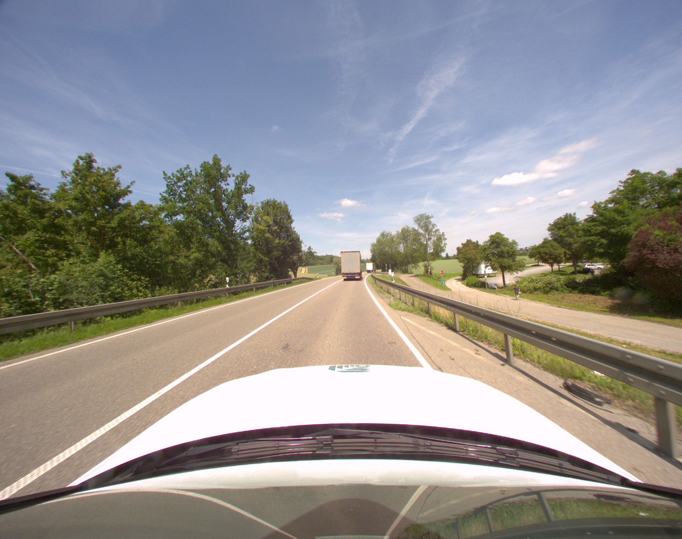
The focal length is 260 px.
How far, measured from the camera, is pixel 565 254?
5140cm

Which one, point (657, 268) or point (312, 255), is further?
point (312, 255)

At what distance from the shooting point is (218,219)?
69.4ft

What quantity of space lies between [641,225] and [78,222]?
1613 inches

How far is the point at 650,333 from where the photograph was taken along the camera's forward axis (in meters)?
14.9

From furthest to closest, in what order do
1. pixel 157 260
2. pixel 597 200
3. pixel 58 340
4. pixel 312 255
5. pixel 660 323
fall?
pixel 312 255 → pixel 597 200 → pixel 660 323 → pixel 157 260 → pixel 58 340

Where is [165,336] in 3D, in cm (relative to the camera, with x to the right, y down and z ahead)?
(-448, 167, 633)

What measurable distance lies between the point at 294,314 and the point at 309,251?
55.5 metres

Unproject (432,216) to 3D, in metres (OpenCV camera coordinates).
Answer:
(20.57, -12.06, 60.60)

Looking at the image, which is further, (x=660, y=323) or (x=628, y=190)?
(x=628, y=190)

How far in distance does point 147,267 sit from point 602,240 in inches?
1578

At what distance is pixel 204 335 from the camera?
6.22 meters

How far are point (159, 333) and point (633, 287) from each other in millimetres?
40228

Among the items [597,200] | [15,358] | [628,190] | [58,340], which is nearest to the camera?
[15,358]

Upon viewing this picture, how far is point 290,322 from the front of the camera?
757 cm

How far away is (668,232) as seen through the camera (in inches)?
701

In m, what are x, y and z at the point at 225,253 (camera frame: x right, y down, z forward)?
(-10.23, -1.25, 21.64)

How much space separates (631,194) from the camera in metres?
31.2

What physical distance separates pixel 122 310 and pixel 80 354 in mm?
3114

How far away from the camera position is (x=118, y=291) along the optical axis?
9.81 metres

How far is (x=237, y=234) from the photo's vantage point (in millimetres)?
27143

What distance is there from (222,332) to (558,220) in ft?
219

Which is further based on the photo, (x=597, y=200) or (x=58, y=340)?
(x=597, y=200)
